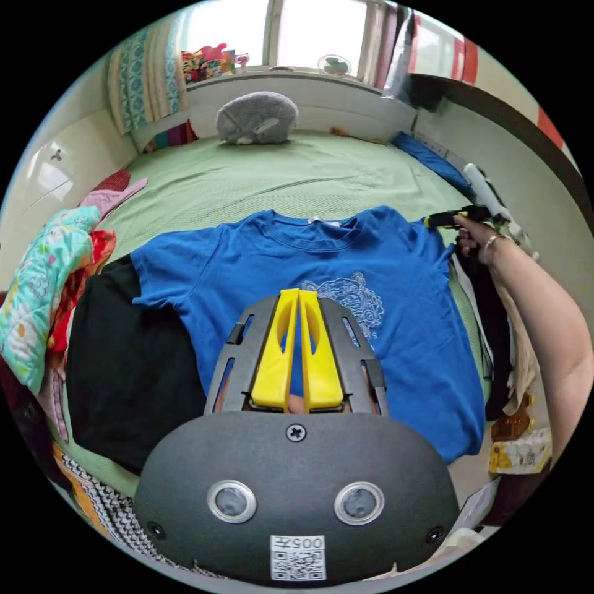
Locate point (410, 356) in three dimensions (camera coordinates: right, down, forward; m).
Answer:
(0.218, 0.108, 0.289)

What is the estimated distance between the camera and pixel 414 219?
0.490 m

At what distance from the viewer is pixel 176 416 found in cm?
17.3

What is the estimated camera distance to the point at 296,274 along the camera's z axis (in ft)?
1.139

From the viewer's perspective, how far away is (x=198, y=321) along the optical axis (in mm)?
242

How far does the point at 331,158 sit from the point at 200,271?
0.918m

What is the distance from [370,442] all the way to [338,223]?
0.464 m

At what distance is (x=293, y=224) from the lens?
0.415 meters

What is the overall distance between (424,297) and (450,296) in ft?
0.327

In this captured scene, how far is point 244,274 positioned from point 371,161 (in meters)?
1.030

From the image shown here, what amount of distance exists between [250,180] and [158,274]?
0.489m

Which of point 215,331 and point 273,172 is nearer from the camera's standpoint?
point 215,331

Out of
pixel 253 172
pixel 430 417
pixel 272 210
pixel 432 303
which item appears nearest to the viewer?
pixel 430 417

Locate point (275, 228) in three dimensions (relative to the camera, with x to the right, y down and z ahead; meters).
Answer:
(-0.056, -0.175, 0.395)

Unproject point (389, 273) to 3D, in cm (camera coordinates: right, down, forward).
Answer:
(20.9, -6.5, 36.7)

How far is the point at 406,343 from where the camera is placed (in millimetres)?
299

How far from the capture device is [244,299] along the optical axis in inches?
11.75

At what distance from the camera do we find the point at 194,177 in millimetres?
564

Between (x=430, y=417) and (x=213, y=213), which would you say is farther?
(x=213, y=213)

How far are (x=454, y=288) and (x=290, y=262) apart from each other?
44.9 cm

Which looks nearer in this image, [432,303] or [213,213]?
[432,303]

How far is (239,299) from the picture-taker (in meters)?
0.295

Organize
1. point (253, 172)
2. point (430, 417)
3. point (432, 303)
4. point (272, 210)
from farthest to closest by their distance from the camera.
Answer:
point (253, 172)
point (272, 210)
point (432, 303)
point (430, 417)
